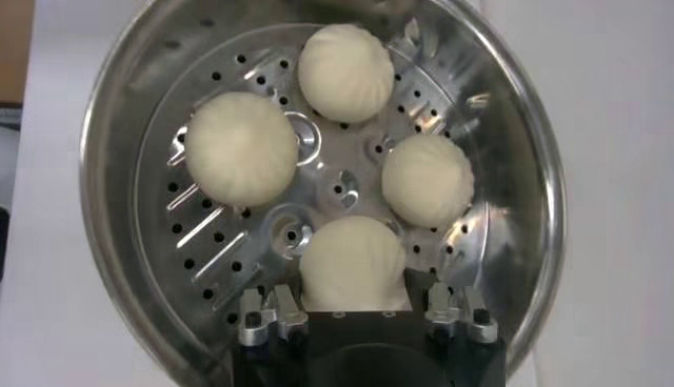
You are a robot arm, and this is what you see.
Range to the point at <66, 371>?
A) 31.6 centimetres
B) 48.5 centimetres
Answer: A)
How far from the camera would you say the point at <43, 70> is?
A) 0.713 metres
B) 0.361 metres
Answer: B)
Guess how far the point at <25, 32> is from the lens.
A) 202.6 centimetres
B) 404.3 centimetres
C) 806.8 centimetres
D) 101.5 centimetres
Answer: D)
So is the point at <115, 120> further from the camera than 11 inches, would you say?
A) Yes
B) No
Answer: B)
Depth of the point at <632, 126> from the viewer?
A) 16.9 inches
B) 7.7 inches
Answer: A)
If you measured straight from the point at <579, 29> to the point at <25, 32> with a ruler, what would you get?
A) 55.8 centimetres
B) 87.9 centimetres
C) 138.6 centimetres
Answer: C)
